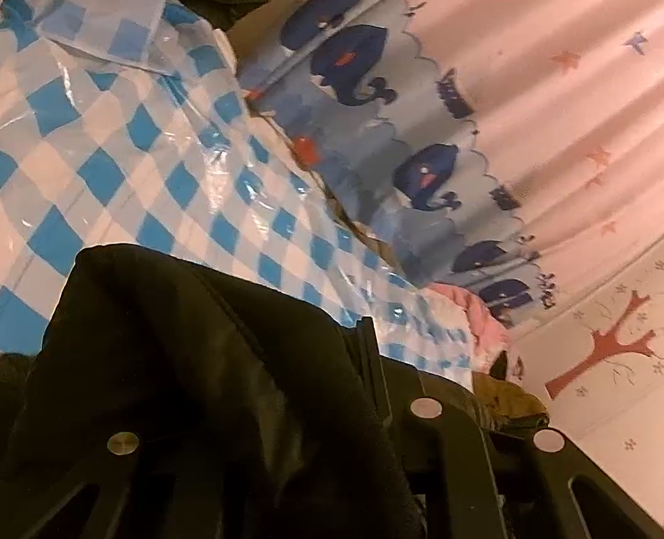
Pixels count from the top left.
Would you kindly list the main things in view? In view are a black piece of fabric, a checked plastic-looking cover, a whale-patterned curtain, some pink fabric, a wall with a tree design, and parts of the gripper.
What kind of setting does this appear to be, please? An indoor room with a curtain
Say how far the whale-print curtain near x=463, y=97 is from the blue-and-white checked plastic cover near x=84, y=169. 0.962 m
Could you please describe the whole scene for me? The view is tilted and shows dark, black fabric in front of a shiny blue-and-white checked covering. Behind it hangs a pink and blue curtain printed with whales and stars, and a pale wall with a reddish-brown tree design is at the right. Dark gripper parts with round metallic fasteners show along the bottom edge.
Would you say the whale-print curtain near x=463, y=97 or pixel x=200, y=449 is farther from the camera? the whale-print curtain near x=463, y=97
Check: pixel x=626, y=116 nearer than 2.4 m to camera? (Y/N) Y
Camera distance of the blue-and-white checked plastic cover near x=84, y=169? 0.382 m
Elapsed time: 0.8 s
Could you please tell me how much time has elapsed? The elapsed time is 0.8 seconds.
